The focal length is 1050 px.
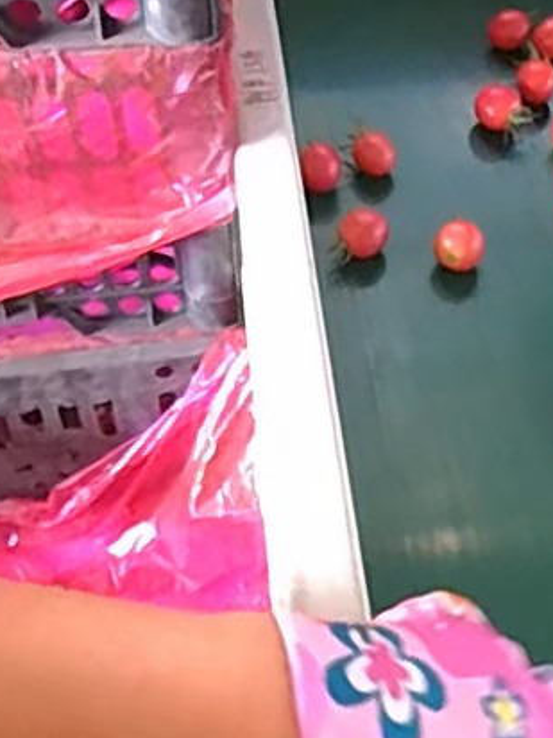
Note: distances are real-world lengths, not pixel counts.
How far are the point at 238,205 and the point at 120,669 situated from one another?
349mm

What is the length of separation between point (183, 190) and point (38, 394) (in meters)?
0.179

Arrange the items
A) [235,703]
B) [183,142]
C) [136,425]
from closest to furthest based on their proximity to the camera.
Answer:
[235,703], [183,142], [136,425]

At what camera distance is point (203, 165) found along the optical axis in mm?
589

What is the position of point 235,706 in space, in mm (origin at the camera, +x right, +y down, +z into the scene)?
(-11, 95, 303)

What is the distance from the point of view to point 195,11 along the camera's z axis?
515mm

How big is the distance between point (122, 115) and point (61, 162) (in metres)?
0.052

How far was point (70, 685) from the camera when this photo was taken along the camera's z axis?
312mm

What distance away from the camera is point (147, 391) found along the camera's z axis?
2.321ft

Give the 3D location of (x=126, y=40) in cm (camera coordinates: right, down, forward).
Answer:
(-7.7, -16.8, 53.6)

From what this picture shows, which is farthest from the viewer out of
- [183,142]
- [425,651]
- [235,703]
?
[183,142]

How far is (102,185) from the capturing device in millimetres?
607

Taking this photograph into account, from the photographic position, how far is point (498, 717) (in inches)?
13.18

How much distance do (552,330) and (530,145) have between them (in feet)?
0.531

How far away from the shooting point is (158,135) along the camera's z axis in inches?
22.51

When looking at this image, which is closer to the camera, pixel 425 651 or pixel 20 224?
pixel 425 651

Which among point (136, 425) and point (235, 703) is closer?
point (235, 703)

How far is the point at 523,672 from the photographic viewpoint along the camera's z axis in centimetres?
35.2

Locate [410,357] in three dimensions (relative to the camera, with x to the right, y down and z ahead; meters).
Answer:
(0.078, -0.007, 0.601)

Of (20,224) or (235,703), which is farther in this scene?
(20,224)

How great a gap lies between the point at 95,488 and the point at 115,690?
447mm

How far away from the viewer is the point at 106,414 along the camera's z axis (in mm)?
734

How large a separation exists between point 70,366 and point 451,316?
0.248 meters
